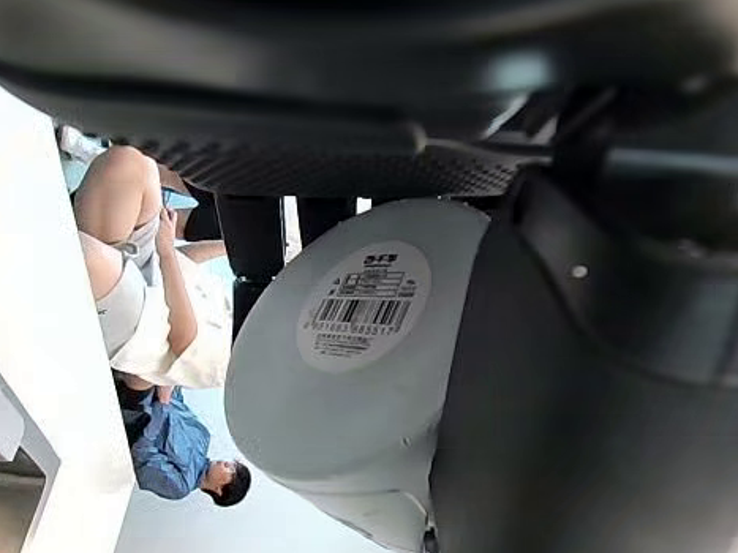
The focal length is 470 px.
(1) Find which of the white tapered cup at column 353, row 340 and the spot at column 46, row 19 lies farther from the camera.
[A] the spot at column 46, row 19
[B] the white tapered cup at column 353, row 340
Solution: B
